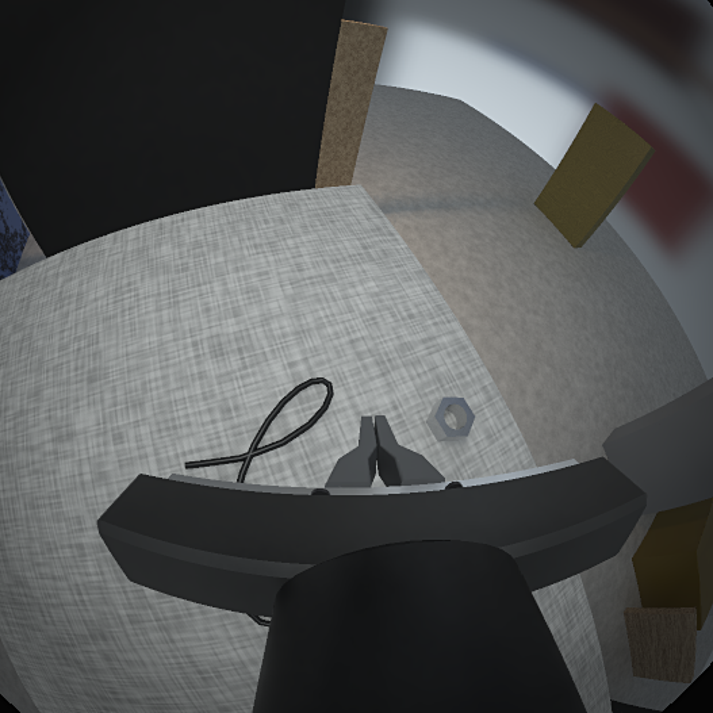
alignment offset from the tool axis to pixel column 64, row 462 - Left: 234 millimetres and down: 70 millimetres
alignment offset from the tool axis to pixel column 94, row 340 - Left: 239 millimetres and up: 14 millimetres
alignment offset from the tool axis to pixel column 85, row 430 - Left: 217 millimetres and down: 49 millimetres
